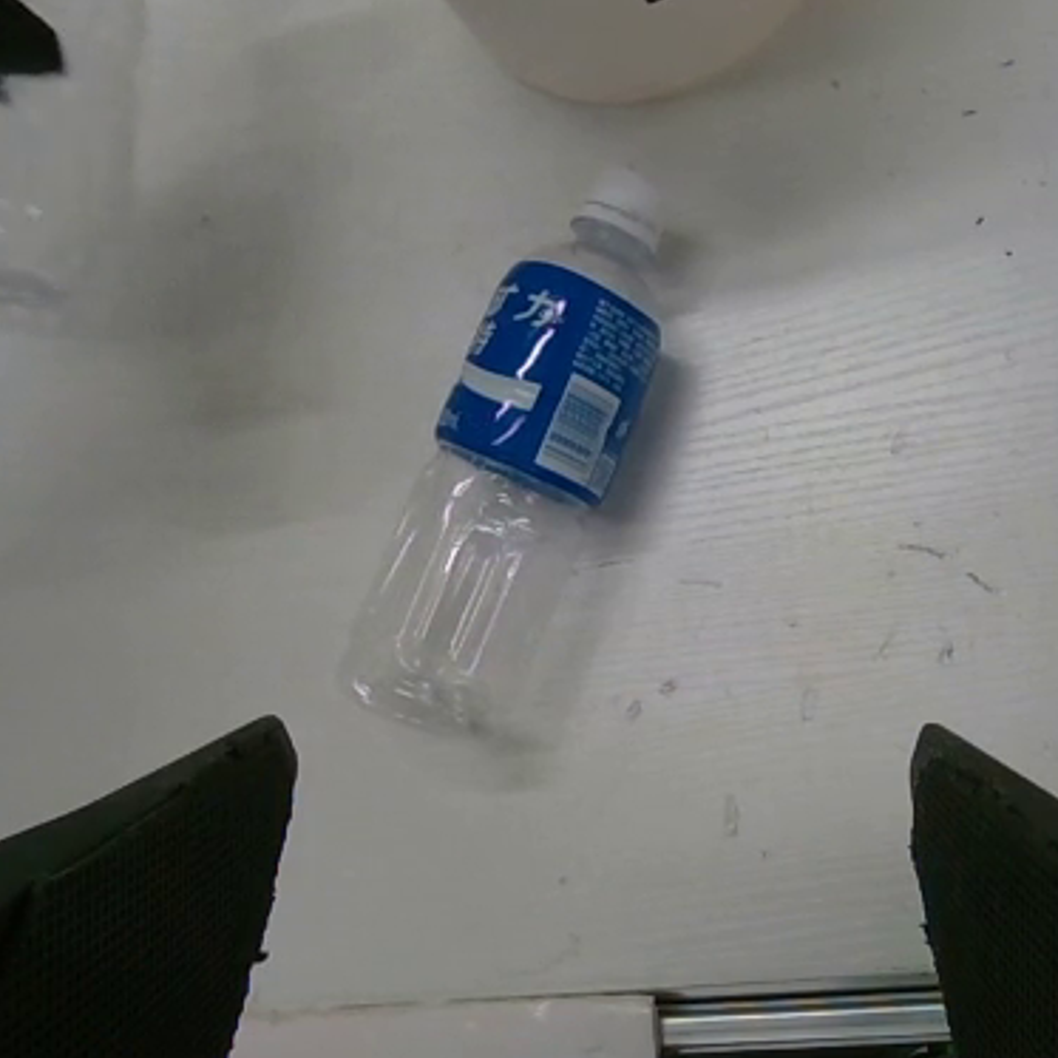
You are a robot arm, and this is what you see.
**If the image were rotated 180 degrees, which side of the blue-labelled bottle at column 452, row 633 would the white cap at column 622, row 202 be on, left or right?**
left

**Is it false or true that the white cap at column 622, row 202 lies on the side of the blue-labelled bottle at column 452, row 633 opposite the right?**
false

